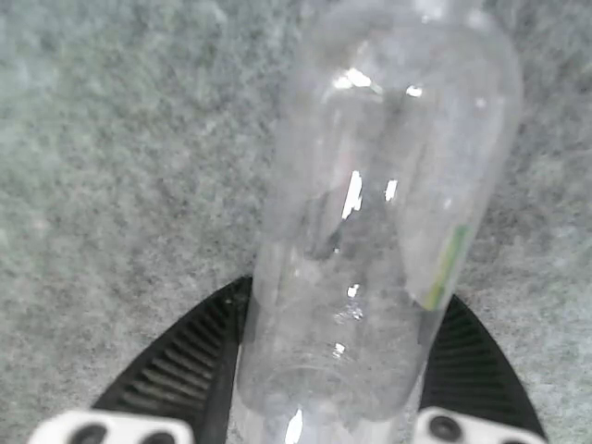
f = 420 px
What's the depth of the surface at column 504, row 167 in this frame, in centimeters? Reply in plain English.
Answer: The range from the camera to the surface at column 504, row 167 is 10.4 centimeters.
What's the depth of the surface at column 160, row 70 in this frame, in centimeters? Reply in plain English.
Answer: The range from the camera to the surface at column 160, row 70 is 9.5 centimeters.
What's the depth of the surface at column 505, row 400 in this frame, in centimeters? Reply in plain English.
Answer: The range from the camera to the surface at column 505, row 400 is 8.3 centimeters.
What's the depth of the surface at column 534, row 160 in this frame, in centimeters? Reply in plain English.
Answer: The range from the camera to the surface at column 534, row 160 is 10.4 centimeters.
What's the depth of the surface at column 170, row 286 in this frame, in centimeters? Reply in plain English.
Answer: The range from the camera to the surface at column 170, row 286 is 11.8 centimeters.
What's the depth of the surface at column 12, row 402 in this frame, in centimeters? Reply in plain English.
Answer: The range from the camera to the surface at column 12, row 402 is 13.5 centimeters.
